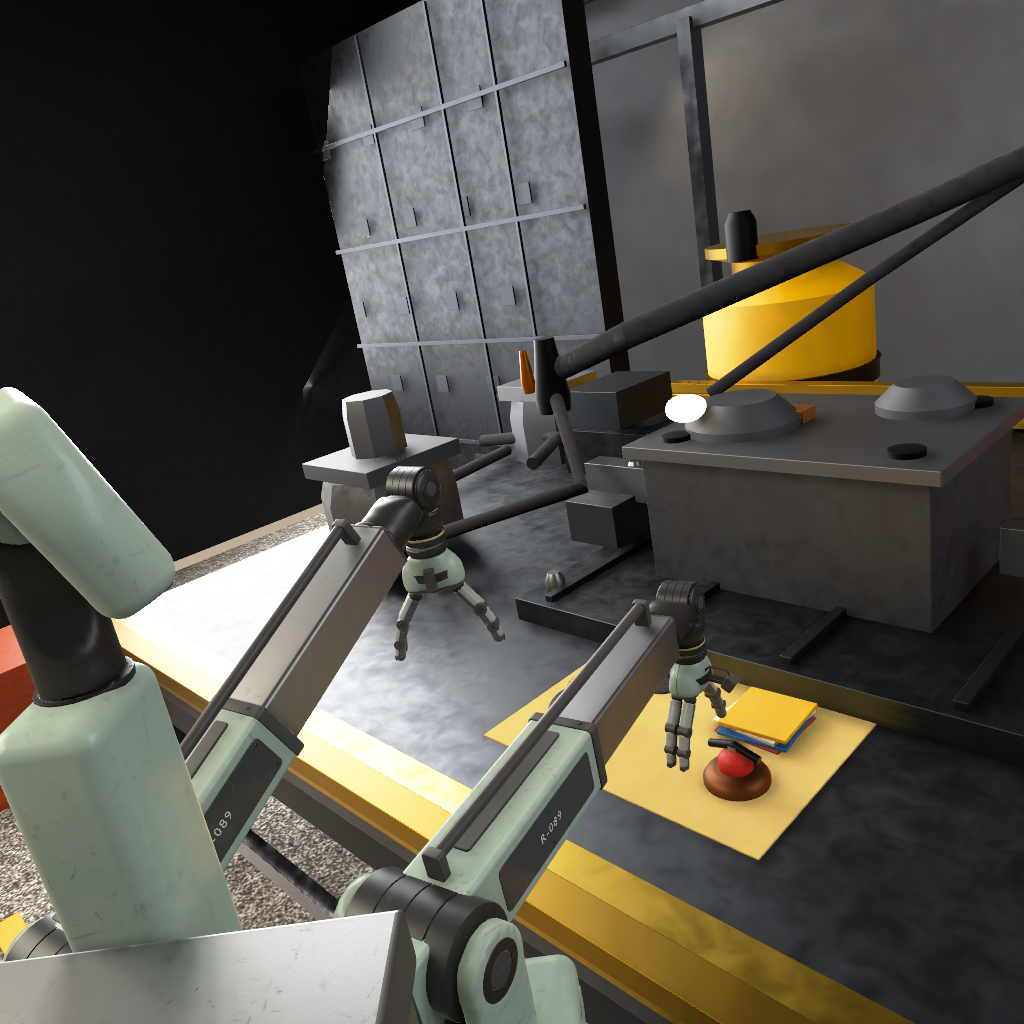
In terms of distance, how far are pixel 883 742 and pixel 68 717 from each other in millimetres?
1299

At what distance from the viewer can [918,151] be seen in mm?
4474

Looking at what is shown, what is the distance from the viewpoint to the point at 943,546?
5.292 ft

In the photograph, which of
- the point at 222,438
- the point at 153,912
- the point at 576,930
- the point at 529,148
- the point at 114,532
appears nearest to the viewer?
the point at 114,532

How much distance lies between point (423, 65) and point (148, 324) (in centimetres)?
238.6

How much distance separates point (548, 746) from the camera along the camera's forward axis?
3.186 ft

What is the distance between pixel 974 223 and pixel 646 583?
3.55m

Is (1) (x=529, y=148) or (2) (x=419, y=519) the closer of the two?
(2) (x=419, y=519)

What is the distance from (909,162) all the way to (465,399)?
2730mm

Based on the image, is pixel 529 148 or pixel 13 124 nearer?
pixel 529 148

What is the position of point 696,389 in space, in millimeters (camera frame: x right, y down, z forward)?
(760, -505, 3493)

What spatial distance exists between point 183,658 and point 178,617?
0.47 meters

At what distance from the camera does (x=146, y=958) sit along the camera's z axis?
578 mm

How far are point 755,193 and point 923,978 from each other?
4.96 metres

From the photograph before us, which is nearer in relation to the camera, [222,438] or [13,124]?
[13,124]

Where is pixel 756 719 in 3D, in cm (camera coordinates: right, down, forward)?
(43.5, 36.9, 151.0)

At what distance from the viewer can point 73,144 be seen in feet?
16.32

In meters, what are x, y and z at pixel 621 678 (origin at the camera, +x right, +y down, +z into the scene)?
(0.140, 0.213, 1.086)

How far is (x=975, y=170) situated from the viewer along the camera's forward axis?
204.0 centimetres

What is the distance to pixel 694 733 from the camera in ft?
5.08

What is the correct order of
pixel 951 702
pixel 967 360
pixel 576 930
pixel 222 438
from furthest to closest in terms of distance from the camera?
1. pixel 222 438
2. pixel 967 360
3. pixel 951 702
4. pixel 576 930

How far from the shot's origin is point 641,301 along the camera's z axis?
605.3cm

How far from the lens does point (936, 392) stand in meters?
1.77
